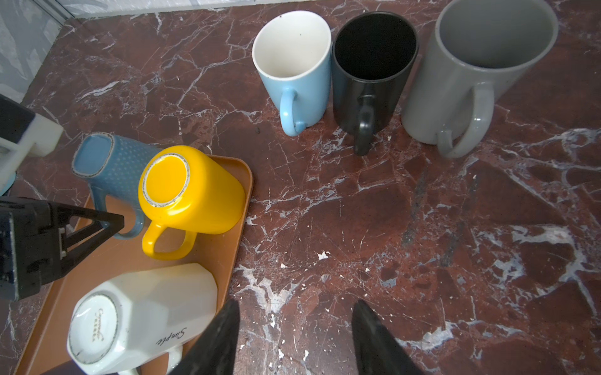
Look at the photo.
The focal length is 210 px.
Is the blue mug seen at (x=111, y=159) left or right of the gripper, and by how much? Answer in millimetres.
189 mm to the left
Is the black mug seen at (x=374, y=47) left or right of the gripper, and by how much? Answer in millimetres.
97 mm to the right
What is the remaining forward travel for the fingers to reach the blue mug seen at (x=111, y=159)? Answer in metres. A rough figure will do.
0.15 m
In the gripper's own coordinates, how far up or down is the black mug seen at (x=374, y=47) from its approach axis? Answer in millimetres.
115 mm up
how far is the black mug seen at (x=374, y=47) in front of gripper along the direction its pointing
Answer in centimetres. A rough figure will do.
22 cm
